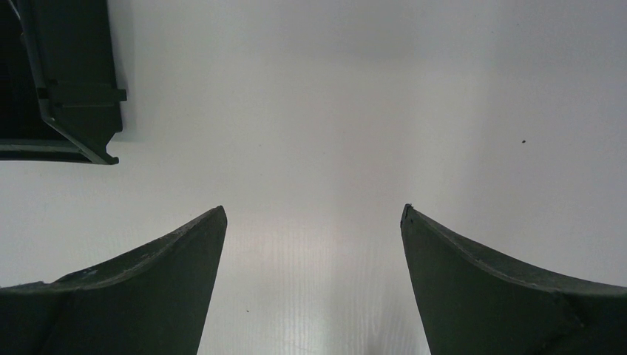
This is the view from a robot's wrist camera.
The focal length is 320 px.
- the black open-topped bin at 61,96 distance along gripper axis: 0.092m
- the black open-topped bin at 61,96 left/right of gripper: left
